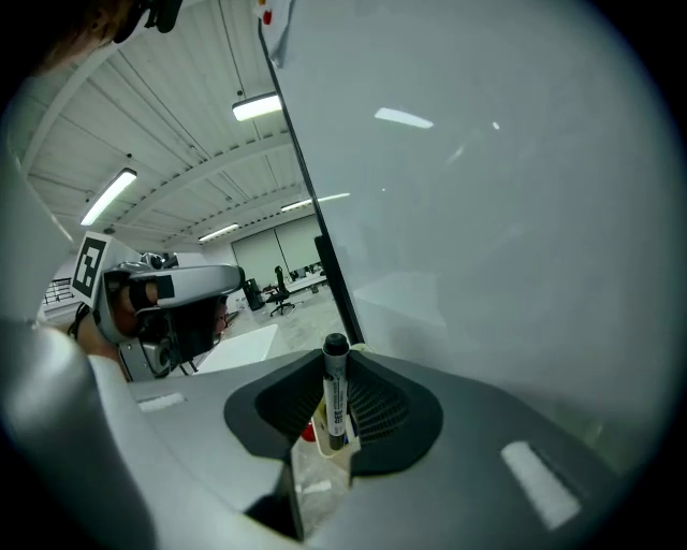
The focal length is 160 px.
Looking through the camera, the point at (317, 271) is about 4839mm away.
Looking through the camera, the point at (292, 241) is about 4215mm away.
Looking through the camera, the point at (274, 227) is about 4026mm away.
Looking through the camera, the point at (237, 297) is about 4616mm away.
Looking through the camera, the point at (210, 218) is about 3195mm away.
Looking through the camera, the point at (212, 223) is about 3233mm away.
